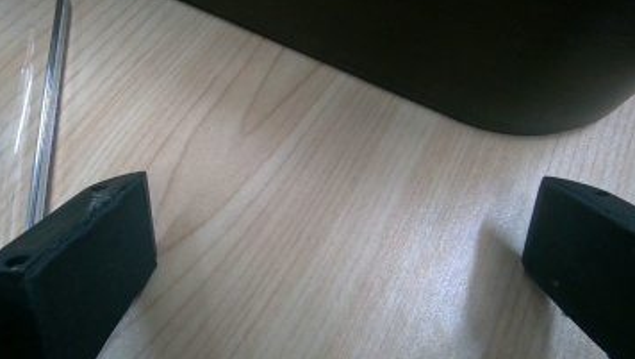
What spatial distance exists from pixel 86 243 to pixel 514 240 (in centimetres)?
9.6

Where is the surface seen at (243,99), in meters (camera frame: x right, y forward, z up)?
(-0.022, 0.115, 0.024)

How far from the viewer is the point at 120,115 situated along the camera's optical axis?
111 mm

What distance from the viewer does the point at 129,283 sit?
0.07m

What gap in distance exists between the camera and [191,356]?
0.280ft

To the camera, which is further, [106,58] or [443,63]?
[106,58]

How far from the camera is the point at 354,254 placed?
9.7 cm

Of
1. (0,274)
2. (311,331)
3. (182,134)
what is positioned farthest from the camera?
(182,134)

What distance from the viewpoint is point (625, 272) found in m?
0.07

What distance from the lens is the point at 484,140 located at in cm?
11.2

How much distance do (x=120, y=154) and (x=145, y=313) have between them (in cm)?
4.4

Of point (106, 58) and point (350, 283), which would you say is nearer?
point (350, 283)

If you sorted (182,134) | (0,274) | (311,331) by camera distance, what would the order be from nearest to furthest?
(0,274), (311,331), (182,134)

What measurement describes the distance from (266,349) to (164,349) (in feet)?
0.07

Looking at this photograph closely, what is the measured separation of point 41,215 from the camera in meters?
0.10

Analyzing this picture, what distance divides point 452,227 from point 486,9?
0.168 ft

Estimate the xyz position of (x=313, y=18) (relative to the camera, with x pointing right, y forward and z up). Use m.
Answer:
(-0.001, 0.106, 0.044)

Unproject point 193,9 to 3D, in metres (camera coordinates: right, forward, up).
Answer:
(-0.042, 0.129, 0.057)

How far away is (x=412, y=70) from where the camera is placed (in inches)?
4.11

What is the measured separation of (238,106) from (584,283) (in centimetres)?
9.3

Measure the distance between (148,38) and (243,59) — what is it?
33 millimetres

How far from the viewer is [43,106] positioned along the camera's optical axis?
11.1 centimetres

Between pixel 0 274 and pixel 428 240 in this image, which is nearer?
pixel 0 274
